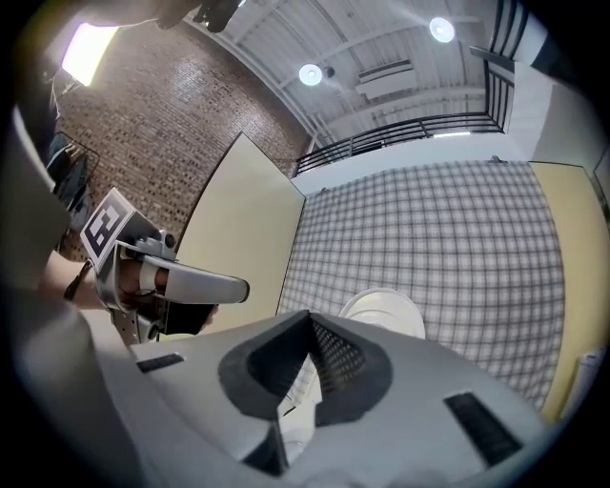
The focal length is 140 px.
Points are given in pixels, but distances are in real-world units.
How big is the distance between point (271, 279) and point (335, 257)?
0.57m

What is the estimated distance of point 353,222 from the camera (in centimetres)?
95.8

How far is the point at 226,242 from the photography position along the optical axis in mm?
852

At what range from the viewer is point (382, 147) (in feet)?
6.61

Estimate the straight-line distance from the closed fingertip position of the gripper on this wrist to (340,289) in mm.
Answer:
801

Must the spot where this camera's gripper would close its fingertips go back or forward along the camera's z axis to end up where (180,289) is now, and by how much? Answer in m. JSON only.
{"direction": "back", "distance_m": 0.018}

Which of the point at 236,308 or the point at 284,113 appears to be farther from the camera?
the point at 284,113

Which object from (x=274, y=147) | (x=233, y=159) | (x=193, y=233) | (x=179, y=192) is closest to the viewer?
(x=193, y=233)

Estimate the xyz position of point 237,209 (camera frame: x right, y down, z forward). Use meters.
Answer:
(-0.469, -0.217, 0.906)

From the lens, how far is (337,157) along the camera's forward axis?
260.5 cm

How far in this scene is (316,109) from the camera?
10.690 feet

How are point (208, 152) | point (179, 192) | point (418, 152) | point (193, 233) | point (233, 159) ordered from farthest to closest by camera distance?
1. point (208, 152)
2. point (179, 192)
3. point (418, 152)
4. point (233, 159)
5. point (193, 233)

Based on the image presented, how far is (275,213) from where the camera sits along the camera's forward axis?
117.5 centimetres

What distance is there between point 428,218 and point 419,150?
162.0 centimetres

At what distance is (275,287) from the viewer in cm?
118.0

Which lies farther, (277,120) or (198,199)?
(277,120)

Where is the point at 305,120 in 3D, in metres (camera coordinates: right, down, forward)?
(-0.045, -3.650, 3.587)

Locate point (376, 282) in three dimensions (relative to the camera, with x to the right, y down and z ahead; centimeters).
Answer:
(37.3, 22.1, 70.6)

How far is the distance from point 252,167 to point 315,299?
106.8 cm

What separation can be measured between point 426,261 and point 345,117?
14.884 ft

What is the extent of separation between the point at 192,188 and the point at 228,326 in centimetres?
206.0

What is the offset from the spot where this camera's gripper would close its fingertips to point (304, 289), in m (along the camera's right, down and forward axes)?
(-0.011, 0.310, 0.944)

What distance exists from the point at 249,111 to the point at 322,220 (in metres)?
3.32

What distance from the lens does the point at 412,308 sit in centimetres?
41.4

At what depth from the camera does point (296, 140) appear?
3635 mm

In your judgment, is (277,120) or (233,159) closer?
(233,159)

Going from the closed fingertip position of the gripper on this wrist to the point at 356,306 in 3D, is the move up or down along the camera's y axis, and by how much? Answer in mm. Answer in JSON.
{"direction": "down", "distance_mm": 208}
